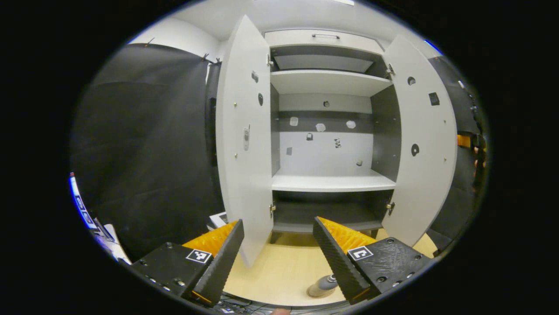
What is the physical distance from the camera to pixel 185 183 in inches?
30.53

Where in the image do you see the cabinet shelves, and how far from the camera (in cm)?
(332, 183), 44.7 cm

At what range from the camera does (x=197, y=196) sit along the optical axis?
85.6 centimetres

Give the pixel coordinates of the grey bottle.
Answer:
[322,286]

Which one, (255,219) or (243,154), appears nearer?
(243,154)

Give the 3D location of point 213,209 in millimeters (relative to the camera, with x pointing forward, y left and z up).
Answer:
(983, 533, -455)

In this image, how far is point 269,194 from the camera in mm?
409

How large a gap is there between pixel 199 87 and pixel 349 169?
1.20 meters

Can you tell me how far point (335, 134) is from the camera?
0.63m

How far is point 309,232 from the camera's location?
1.392 feet

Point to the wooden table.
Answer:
(279, 271)

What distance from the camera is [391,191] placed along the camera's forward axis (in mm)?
365

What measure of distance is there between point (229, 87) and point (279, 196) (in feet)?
2.03

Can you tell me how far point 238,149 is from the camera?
0.755 feet

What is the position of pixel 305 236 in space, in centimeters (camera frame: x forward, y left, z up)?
(53.3, -12.0, -39.2)

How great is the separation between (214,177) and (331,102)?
3.313ft

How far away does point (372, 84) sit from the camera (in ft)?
1.29

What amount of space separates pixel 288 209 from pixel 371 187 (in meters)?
0.37

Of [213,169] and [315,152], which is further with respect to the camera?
[213,169]

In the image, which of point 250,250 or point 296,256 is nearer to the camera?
point 250,250
